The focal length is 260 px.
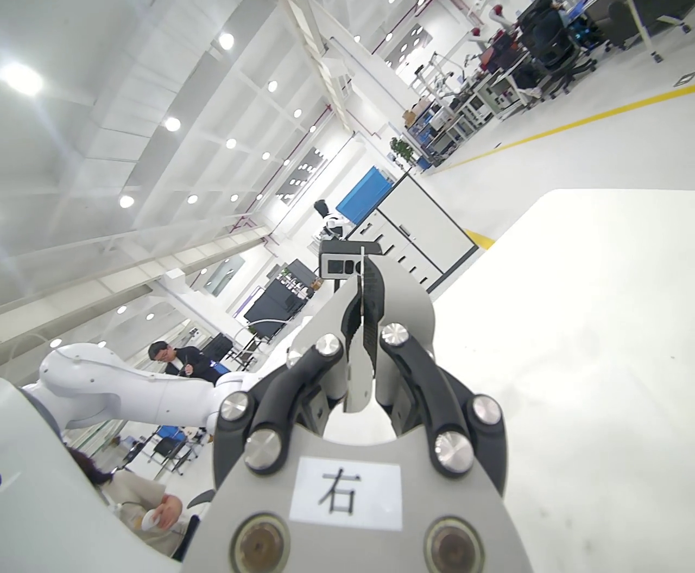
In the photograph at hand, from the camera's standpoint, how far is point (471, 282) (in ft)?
1.861

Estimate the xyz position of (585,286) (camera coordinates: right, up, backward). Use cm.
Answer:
(29.5, -2.3, -32.8)

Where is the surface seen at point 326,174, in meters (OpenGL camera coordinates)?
(-0.705, 2.261, -6.140)

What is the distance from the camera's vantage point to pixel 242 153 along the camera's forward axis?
482.2cm

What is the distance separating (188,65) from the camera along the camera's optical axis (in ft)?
9.185

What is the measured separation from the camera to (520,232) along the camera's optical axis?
531mm

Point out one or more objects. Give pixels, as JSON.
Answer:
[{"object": "key", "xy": [360, 258]}]

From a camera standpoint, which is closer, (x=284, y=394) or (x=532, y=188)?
(x=284, y=394)

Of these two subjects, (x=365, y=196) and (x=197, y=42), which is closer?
(x=365, y=196)

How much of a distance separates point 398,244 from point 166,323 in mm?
5534

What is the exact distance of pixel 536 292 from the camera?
15.53 inches

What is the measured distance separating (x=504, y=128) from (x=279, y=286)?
4519 mm

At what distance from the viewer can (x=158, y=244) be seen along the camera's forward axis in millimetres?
4489

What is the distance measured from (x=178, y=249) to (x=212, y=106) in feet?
9.449

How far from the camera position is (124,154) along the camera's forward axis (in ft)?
9.608

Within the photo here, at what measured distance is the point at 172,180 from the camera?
12.651ft

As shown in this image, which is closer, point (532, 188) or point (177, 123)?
point (532, 188)

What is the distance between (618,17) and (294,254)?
5984 mm
